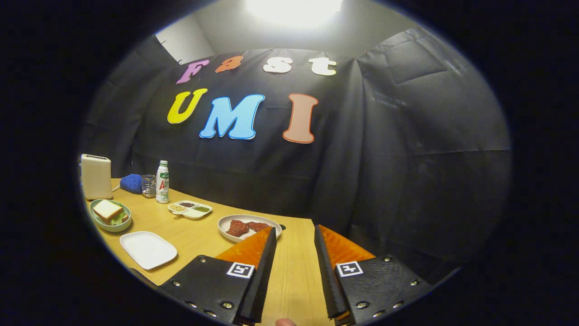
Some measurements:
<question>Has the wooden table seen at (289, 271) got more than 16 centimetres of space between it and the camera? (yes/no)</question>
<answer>Yes.</answer>
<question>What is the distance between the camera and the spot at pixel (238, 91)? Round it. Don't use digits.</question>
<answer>Seventy-one centimetres.</answer>
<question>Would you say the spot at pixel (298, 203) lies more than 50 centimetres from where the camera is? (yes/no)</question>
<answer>Yes.</answer>
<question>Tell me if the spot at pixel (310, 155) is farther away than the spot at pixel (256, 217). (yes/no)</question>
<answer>Yes.</answer>
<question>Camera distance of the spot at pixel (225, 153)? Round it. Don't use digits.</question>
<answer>Sixty-nine centimetres.</answer>
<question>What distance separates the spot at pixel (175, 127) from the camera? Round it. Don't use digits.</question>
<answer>Sixty-nine centimetres.</answer>
